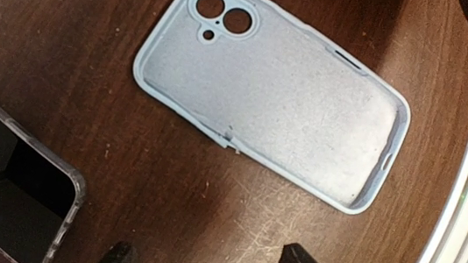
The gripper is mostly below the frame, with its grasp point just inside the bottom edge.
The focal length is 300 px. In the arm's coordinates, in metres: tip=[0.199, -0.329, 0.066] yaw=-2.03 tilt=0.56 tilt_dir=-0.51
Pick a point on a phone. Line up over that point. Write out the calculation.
Phone: pixel (10, 187)
Spot straight below the gripper: (206, 220)
Error right in the picture ≈ -0.113 m
Error up in the picture ≈ 0.013 m
Picture right, in the arm's axes = (cos(yaw), sin(yaw)) = (cos(-2.03), sin(-2.03)) = (-0.443, -0.896)
Picture up, in the arm's axes = (-sin(yaw), cos(yaw)) = (0.896, -0.443)
Move = error right × picture right + error up × picture up = -0.113 × (-0.443, -0.896) + 0.013 × (0.896, -0.443) = (0.062, 0.095) m
New position = tip + move = (0.199, -0.329) + (0.062, 0.095) = (0.261, -0.234) m
Distance to move = √(0.062² + 0.095²) = 0.113 m
Already lined up (within 0.02 m)? 0.113 ≥ 0.02, so no
